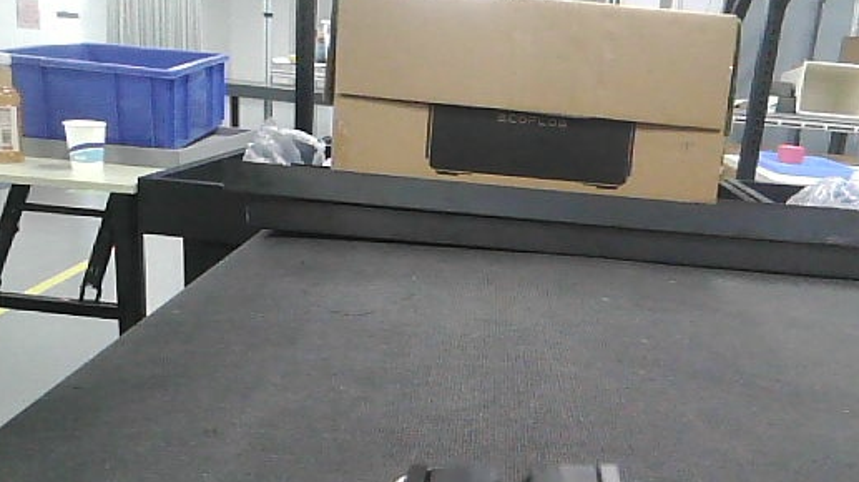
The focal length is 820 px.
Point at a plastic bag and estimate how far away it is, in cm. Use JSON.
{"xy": [836, 193], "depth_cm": 162.3}
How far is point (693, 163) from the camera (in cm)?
95.6
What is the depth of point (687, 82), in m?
0.93
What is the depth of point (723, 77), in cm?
93.8
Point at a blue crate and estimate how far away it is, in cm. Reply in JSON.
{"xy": [160, 97], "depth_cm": 142.3}
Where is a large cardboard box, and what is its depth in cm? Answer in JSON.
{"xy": [514, 90], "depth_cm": 92.5}
